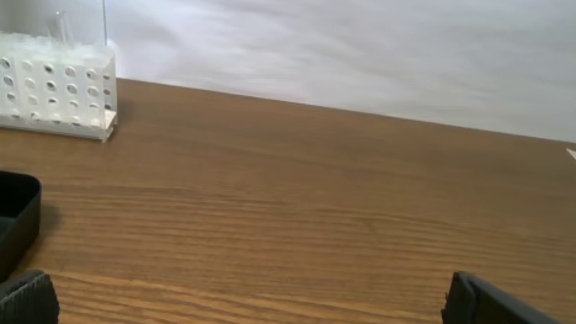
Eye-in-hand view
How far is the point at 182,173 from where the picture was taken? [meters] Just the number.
0.420
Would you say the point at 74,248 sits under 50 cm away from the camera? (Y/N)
Y
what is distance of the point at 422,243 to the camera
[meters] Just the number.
0.405
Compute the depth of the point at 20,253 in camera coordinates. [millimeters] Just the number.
281
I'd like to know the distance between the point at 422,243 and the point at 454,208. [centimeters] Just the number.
8.8
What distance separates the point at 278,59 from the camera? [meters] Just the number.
0.602
